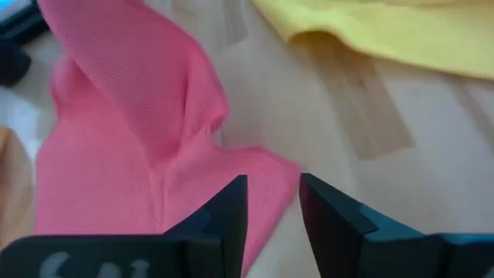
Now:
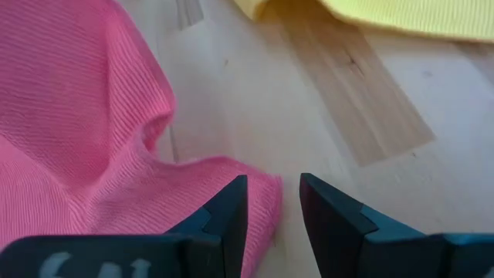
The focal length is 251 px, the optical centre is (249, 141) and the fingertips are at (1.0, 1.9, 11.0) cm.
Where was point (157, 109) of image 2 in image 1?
[217, 112]
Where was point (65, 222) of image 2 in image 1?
[147, 185]
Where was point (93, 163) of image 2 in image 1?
[170, 145]
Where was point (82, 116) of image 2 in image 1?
[167, 113]
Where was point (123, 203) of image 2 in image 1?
[187, 172]
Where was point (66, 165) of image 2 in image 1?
[151, 145]
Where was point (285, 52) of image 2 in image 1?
[311, 70]
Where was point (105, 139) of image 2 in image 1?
[180, 129]
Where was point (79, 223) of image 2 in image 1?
[157, 187]
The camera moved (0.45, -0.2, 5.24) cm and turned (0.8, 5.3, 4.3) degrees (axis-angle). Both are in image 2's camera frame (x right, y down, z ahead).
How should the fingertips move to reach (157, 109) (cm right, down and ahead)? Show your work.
Same point in image 1: (217, 112)
Lens distortion: small
With the camera's turn undone = (217, 112) rotated by (-0.8, -5.3, -4.3) degrees = (191, 118)
Shift in x = 191 − 157 = 34 px
Pixels from centre = 191 − 249 = -58 px
Depth = (focal length × move right − pixels from centre × move ahead) ÷ shift = (251 × 0.45 − (-58) × 5.24) ÷ 34 = (112.95 − (-303.92)) ÷ 34 = 416.87 ÷ 34 = 12.3 cm
Right of the camera = (x − centre x) × depth ÷ focal length = (157 − 249) × 12.3 ÷ 251 = -4.5 cm
Down from the camera = (y − centre y) × depth ÷ focal length = (109 − 141) × 12.3 ÷ 251 = -1.6 cm
Offset = (right, down, depth) − fingertips = (-4.5, -1.6, 12.3) − (1.0, 1.9, 11.0) = (-5.5, -3.5, 1.3) cm
Would the fingertips close on that exact spot? no
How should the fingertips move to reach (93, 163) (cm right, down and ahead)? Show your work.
Same point in image 1: (170, 145)
Lens distortion: small
With the camera's turn undone = (170, 145) rotated by (-0.8, -5.3, -4.3) degrees = (144, 156)
Shift in x = 144 − 93 = 51 px
Pixels from centre = 144 − 249 = -105 px
Depth = (focal length × move right − pixels from centre × move ahead) ÷ shift = (251 × 0.45 − (-105) × 5.24) ÷ 51 = (112.95 − (-550.2)) ÷ 51 = 663.15 ÷ 51 = 13.0 cm
Right of the camera = (x − centre x) × depth ÷ focal length = (93 − 249) × 13.0 ÷ 251 = -8.1 cm
Down from the camera = (y − centre y) × depth ÷ focal length = (163 − 141) × 13.0 ÷ 251 = 1.1 cm
Offset = (right, down, depth) − fingertips = (-8.1, 1.1, 13.0) − (1.0, 1.9, 11.0) = (-9.1, -0.8, 2.0) cm
Would the fingertips close on that exact spot? no
